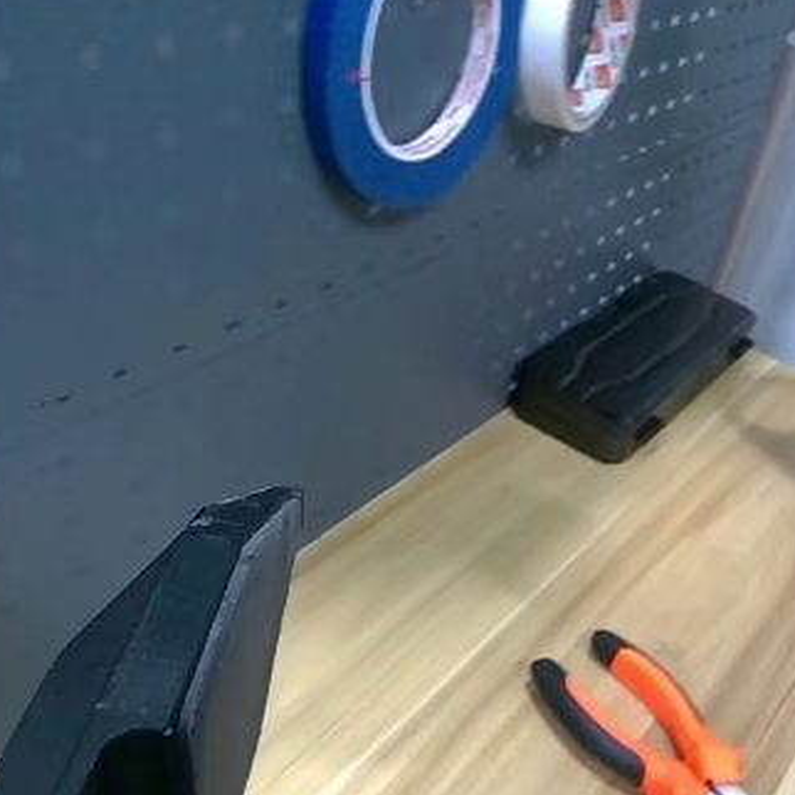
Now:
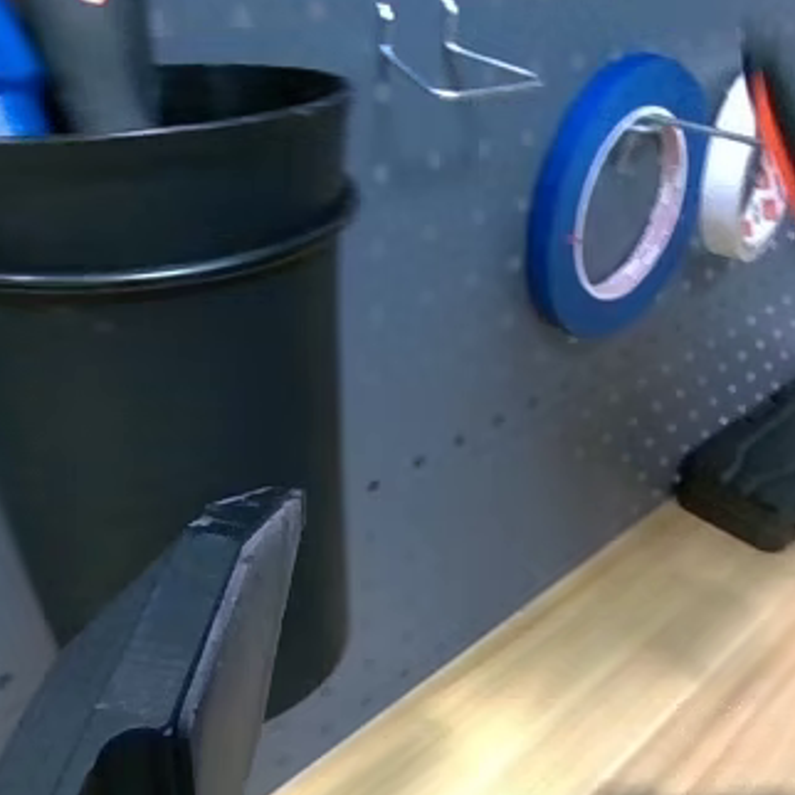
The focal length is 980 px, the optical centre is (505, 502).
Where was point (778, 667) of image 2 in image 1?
[615, 584]
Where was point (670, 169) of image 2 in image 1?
[481, 10]
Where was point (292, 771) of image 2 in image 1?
hidden
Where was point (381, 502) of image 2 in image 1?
[133, 392]
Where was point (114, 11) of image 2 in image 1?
out of view
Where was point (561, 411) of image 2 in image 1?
[365, 296]
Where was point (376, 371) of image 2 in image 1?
[107, 224]
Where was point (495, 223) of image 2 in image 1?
[257, 48]
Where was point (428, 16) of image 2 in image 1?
out of view
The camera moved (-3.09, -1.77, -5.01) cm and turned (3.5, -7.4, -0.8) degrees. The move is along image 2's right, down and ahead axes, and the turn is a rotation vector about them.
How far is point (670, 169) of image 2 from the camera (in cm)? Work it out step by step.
Match in image 1: (481, 10)
Lens distortion: small
Without the rotation = (481, 10) rotated by (-3.5, 7.4, 0.8) degrees = (613, 81)
Disparity in y = 81 − 169 = -88 px
Pixels from centre = 81 − 502 = -421 px
Depth = (focal length × move down − pixels from centre × move ahead) / disparity = (980 × (-1.77) − (-421) × (-5.01)) / (-88) = (-1734.6 − 2109.21) / (-88) = -3843.81 / (-88) = 43.7 cm
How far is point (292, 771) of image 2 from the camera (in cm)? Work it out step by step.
Match in image 1: hidden, so can't triangulate
Depth by eye ≈ 42.8 cm
